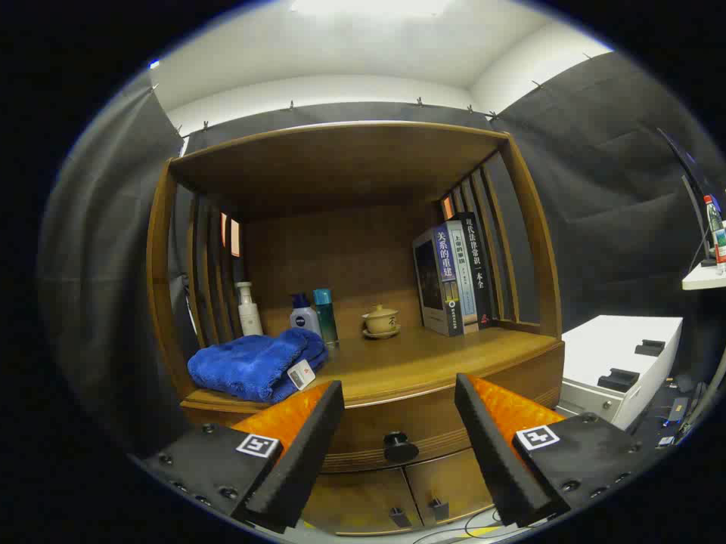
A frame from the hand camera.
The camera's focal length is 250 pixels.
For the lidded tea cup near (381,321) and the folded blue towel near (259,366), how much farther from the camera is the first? 0.285 m.
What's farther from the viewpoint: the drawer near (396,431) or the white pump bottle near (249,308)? The white pump bottle.
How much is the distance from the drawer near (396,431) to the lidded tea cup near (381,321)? 0.315 m.
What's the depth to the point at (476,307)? 0.454 m.
